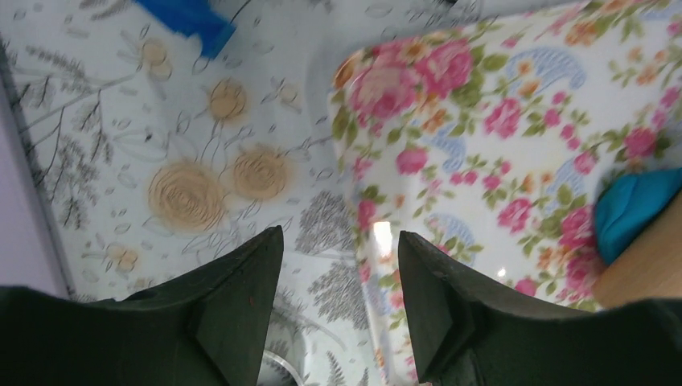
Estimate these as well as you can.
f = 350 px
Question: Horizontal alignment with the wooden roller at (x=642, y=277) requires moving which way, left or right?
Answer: right

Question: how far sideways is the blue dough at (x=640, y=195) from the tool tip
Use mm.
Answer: 153 right

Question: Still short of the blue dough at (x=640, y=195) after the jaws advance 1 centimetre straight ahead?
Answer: yes

